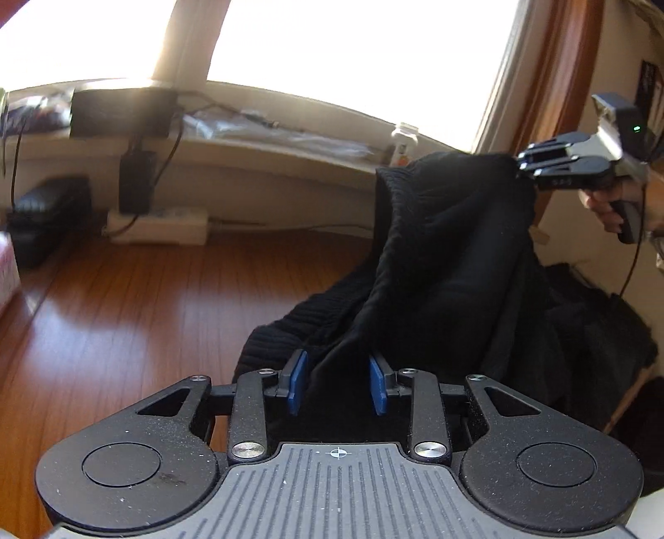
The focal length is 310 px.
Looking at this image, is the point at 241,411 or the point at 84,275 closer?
the point at 241,411

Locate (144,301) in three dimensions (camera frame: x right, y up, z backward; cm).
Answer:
(-16.9, -1.9, -23.4)

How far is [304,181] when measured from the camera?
39.1 cm

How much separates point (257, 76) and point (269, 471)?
0.530 m

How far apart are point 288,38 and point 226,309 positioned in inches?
17.29

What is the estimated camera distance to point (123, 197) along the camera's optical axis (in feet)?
0.912

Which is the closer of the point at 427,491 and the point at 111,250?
the point at 427,491

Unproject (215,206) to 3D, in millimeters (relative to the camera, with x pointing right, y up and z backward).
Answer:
(-159, 95, -377)

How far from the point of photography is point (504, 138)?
57.2cm

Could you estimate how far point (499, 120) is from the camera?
1.810 ft

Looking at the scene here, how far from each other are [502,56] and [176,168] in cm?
68.7

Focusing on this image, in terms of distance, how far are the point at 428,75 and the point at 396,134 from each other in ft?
0.607

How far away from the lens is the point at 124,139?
0.848ft

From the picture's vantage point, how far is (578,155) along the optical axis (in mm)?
238

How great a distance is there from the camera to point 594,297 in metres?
0.641

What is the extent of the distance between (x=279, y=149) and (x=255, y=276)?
0.555 ft

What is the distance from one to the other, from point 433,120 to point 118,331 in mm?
624

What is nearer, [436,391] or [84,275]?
[436,391]

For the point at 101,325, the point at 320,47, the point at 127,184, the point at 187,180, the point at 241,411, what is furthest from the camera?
the point at 320,47

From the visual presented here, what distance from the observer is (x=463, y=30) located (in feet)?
1.442

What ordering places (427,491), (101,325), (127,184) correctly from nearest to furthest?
(427,491), (101,325), (127,184)

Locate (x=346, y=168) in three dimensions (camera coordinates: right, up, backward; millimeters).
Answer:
(12, 142, -384)

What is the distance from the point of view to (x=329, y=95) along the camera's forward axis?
1.542 feet
